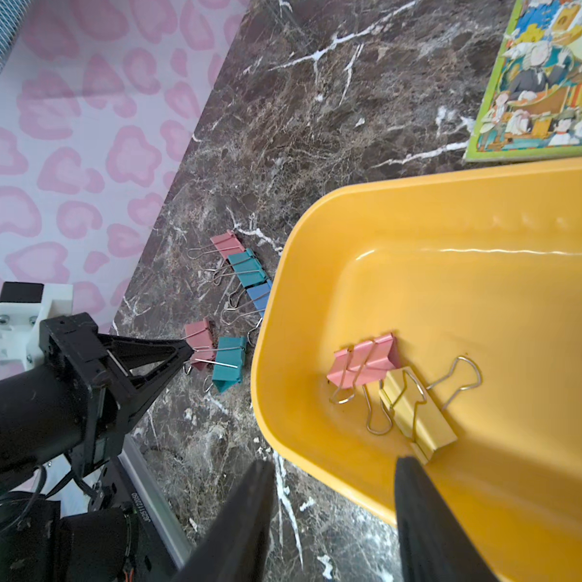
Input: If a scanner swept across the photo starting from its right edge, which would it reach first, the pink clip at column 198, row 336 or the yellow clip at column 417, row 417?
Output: the yellow clip
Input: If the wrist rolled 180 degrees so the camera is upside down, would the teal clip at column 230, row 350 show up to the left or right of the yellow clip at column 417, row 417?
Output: right
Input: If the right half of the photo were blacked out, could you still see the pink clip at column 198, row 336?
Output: yes
